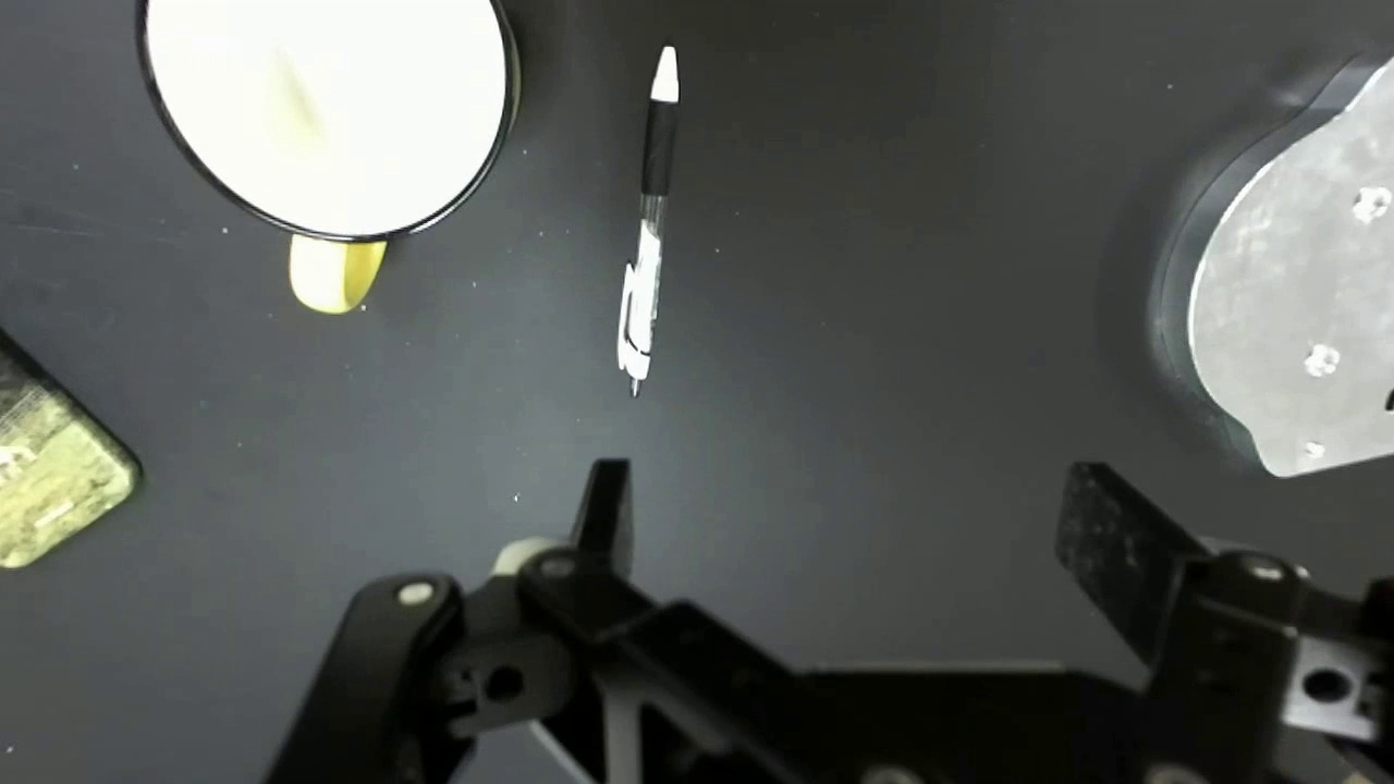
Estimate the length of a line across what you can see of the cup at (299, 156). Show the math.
Real size ≈ 8.3 cm
Edges: (186, 156), (497, 156)
Size in pixels = 497 - 186 = 311 px
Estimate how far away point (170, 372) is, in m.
0.32
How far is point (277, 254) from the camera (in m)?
0.31
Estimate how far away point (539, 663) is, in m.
0.11
